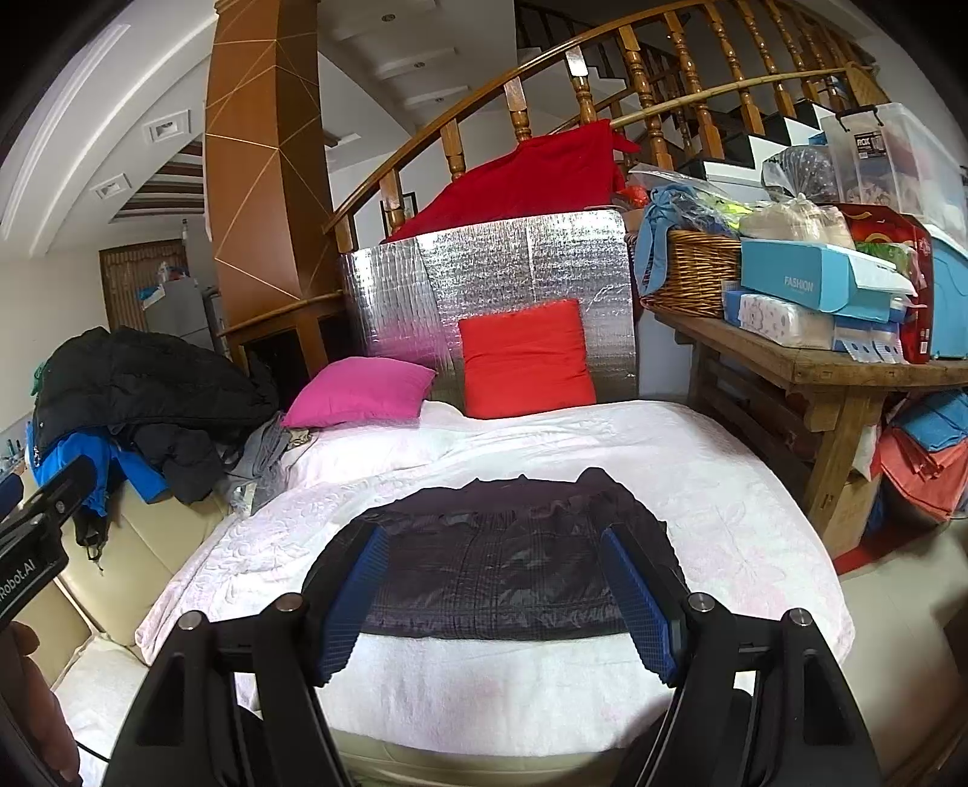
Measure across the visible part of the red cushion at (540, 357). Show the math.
Actual size ≈ 38.0 cm
Opposite edges: (464, 369), (585, 351)
Size in the image = √((585 - 464)² + (369 - 351)²) = 122 px
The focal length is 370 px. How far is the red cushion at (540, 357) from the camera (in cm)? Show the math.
Distance = focal length · actual size / size in the image = 370 · 38.0 / 122 = 115.2 cm
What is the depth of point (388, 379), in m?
0.962
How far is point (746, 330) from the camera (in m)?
0.610
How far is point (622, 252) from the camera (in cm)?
104.2
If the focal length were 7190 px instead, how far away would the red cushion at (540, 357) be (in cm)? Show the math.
Distance = focal length · actual size / size in the image = 7190 · 38.0 / 122 = 2239.5 cm
